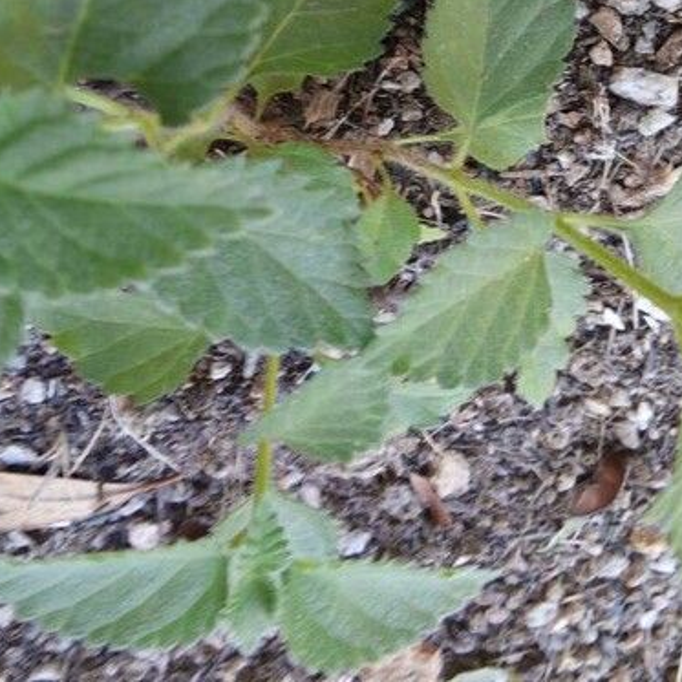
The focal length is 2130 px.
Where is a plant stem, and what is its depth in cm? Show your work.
Location: (266, 445)
Edges: (258, 498), (273, 355)
Apparent size = √((273 − 258)² + (498 − 355)²) = 144 px
Real size ≈ 2.6 cm
Distance from the camera = focal length × real size / apparent size = 2130 × 2.6 / 144 = 38.5 cm
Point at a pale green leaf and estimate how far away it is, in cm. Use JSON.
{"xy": [86, 202], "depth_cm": 29.0}
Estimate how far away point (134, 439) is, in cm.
44.2
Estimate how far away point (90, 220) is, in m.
0.290
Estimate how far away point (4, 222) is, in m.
0.293
